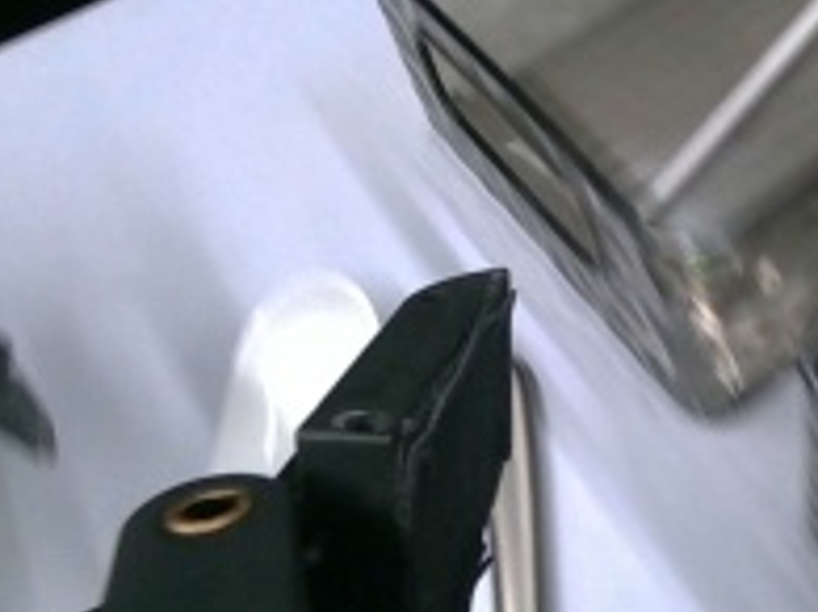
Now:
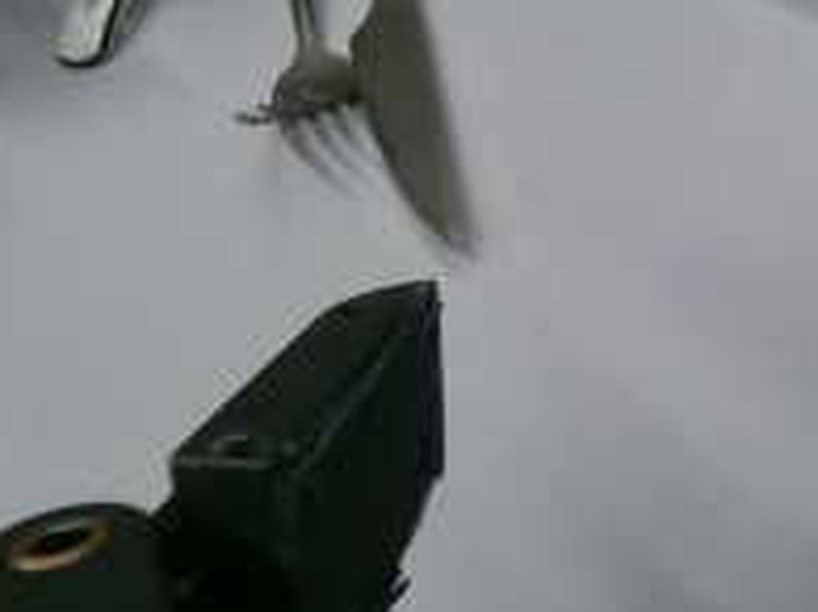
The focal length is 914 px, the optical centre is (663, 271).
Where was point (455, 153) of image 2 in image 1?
out of view
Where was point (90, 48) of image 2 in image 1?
out of view
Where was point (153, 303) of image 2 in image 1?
out of view
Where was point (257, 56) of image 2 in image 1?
out of view
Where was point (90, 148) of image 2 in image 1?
out of view
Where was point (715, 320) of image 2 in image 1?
out of view
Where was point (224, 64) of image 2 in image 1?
out of view
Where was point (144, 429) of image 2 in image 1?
out of view
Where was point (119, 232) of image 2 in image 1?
out of view
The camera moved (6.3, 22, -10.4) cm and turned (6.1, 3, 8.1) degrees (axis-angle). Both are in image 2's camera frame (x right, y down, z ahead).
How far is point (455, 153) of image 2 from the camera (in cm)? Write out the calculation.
Same point in image 1: out of view, so can't triangulate
Depth ≈ 21.8 cm
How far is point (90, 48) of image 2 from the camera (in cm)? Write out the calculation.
Same point in image 1: out of view, so can't triangulate
Depth ≈ 27.2 cm
